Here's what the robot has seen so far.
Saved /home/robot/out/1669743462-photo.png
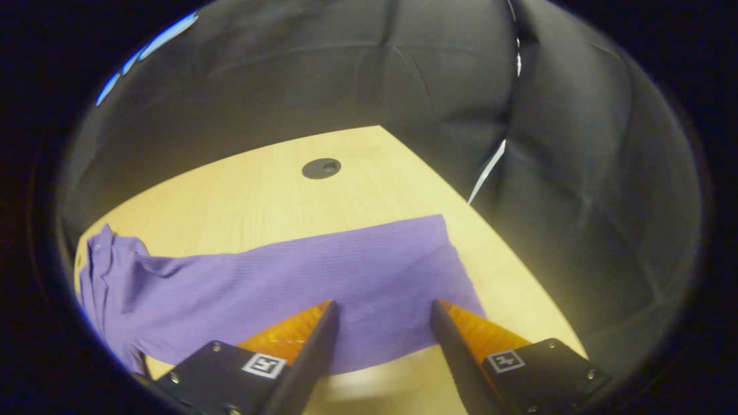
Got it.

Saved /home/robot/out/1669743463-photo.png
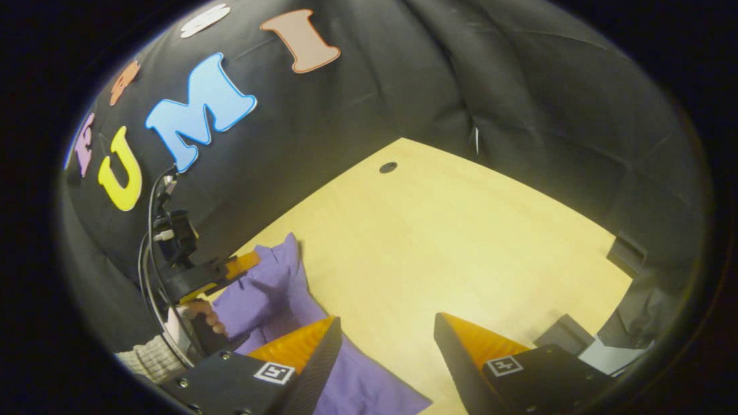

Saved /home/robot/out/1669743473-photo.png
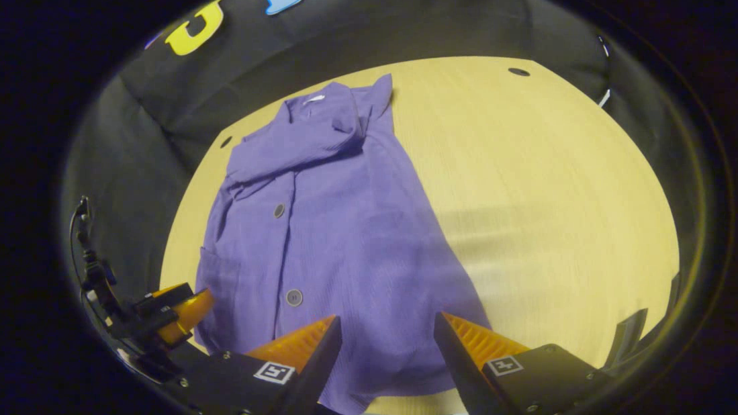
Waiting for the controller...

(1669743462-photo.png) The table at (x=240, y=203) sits 23 cm from the camera.
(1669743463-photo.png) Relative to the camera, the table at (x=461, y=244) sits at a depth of 31 cm.
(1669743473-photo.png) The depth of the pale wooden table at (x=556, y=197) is 17 cm.
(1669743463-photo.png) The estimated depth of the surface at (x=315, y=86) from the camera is 54 cm.
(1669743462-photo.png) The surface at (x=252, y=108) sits 32 cm from the camera.
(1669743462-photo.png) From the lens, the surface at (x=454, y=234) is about 17 cm away.
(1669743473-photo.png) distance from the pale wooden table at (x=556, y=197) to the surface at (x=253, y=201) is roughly 41 cm
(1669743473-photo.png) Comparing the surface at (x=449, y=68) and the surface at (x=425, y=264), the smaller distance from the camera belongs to the surface at (x=425, y=264).
